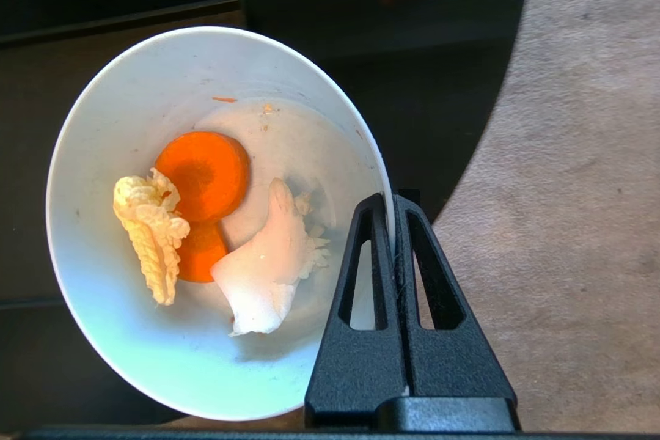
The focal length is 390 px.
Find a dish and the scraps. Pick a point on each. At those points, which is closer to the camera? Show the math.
Dish: pixel (148, 367), depth ≈ 13.7 cm
Scraps: pixel (203, 177), depth ≈ 15.9 cm
Comparison: 13.7 < 15.9
Closer to the camera: dish
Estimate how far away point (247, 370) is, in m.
0.150
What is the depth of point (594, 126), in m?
0.716
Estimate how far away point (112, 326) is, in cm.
14.0
